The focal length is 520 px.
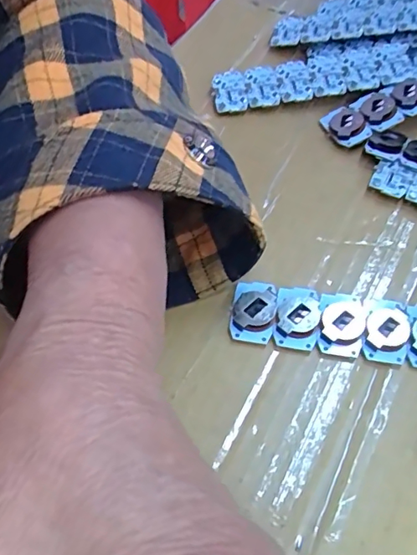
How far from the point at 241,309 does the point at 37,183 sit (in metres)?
0.10

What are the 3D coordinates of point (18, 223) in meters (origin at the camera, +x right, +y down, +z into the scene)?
(-0.059, -0.016, 0.160)

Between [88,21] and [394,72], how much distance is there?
0.17m

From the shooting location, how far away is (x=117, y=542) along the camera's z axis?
0.09 metres

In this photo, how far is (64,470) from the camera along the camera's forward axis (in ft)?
0.30

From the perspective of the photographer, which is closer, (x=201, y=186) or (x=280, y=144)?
(x=201, y=186)

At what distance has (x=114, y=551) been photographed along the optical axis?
8.4 cm

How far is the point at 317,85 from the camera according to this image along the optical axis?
0.987 feet

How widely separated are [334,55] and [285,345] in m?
0.19

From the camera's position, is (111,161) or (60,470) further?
(111,161)

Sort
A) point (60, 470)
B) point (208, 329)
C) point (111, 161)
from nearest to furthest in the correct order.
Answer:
point (60, 470)
point (111, 161)
point (208, 329)

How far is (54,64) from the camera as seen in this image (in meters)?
0.20

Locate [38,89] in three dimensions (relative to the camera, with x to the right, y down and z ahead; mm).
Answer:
(-63, -68, 196)

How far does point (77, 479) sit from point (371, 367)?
0.15 metres

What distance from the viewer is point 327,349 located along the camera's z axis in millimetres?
211

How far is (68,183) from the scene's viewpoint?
0.16 meters

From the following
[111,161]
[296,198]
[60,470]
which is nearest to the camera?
[60,470]

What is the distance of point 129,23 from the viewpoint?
0.777 ft

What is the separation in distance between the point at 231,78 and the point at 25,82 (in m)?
0.14

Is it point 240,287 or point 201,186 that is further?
point 240,287

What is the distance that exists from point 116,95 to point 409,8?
22.2 centimetres

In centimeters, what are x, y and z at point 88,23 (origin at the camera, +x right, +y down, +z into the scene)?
(-4.9, -10.1, 21.8)

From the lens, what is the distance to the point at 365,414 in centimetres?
19.9
